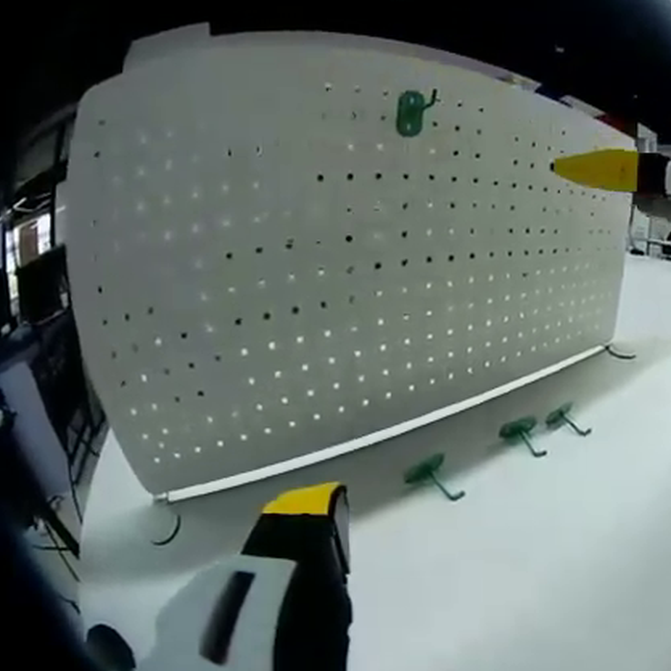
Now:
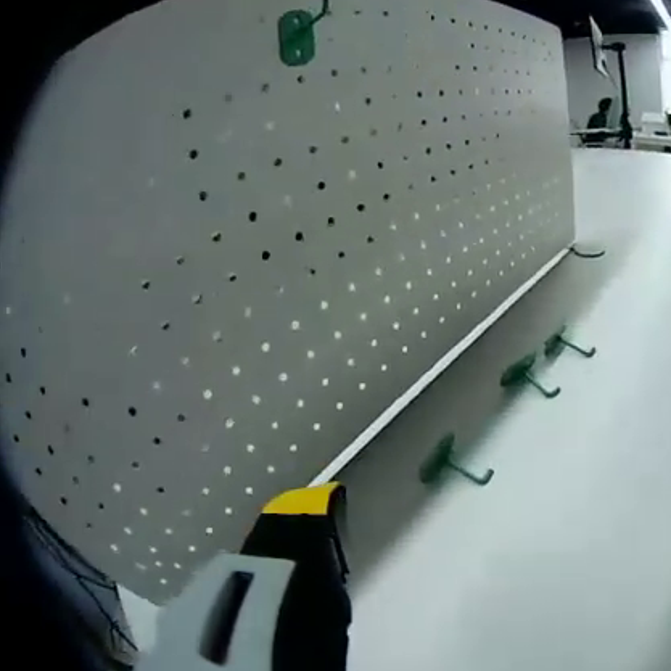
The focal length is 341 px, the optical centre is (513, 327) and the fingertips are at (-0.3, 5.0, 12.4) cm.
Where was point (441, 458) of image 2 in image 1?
[426, 470]
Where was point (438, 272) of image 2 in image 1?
[477, 330]
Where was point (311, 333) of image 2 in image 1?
[360, 339]
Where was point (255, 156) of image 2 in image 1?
[359, 197]
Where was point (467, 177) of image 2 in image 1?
[522, 260]
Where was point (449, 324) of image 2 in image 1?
[474, 376]
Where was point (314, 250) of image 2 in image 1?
[385, 279]
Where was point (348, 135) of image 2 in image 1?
[434, 202]
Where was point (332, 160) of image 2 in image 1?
[417, 217]
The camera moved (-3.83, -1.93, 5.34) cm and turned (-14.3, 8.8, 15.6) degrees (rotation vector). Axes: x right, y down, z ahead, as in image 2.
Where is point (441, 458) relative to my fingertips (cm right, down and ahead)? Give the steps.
Match in image 1: (426, 470)
Lens distortion: too large to triangulate
Depth by eye ~ 24.3 cm
Right of the camera ~ -5.5 cm
Down from the camera ~ 9.9 cm
Offset = (right, down, depth) - fingertips = (-5.5, 9.9, 24.3) - (-0.3, 5.0, 12.4) = (-5.2, 4.9, 11.9) cm
Is that point where the fingertips would close? no
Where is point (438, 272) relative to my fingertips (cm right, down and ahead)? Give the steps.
Match in image 1: (477, 330)
Lens distortion: small
Corrected for the turn = (477, 330) rotated by (14.3, -8.8, -15.6) degrees = (412, 261)
Parallax in x = 412 - 438 = -26 px
Pixels from centre = 412 - 513 = -101 px
Depth = (focal length * move right - pixels from centre * move ahead) / parallax = (341 * (-3.83) - (-101) * 5.34) / (-26) = (-1306.03 - (-539.34)) / (-26) = -766.69 / (-26) = 29.5 cm
Right of the camera ~ -6.7 cm
Down from the camera ~ -4.9 cm
Offset = (right, down, depth) - fingertips = (-6.7, -4.9, 29.5) - (-0.3, 5.0, 12.4) = (-6.4, -9.9, 17.1) cm
Is that point where the fingertips would close? no
